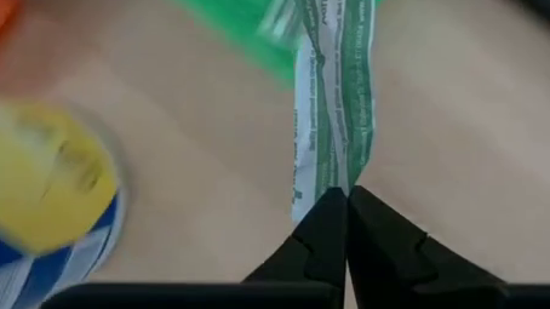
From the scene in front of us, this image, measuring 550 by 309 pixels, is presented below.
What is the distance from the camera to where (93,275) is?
232 millimetres

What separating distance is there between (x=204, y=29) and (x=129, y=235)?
4.79 inches

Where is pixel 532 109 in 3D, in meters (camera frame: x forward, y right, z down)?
(0.186, 0.129, -0.022)

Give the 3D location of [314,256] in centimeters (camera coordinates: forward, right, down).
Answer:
(6.7, 0.7, 1.7)

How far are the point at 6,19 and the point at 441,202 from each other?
0.256 metres

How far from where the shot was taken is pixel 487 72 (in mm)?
190

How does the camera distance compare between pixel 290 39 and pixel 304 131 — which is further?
pixel 290 39

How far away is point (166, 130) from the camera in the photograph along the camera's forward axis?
22.1 cm

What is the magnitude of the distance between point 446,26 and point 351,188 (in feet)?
0.442

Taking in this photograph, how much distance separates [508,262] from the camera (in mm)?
189

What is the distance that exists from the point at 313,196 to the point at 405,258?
1.80 inches

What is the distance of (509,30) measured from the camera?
0.614ft

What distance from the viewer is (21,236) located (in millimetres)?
151

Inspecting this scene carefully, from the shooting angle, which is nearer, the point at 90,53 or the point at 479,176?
the point at 479,176

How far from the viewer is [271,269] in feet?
0.206

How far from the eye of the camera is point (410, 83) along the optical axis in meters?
0.197

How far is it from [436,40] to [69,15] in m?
0.205

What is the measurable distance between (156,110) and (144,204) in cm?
5.2

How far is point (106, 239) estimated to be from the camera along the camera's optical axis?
0.688 feet

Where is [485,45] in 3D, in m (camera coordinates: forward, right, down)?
(0.189, 0.107, -0.055)

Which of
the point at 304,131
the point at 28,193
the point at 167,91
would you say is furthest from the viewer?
the point at 167,91

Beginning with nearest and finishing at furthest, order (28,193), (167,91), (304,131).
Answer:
(304,131)
(28,193)
(167,91)

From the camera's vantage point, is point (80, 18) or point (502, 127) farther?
point (80, 18)
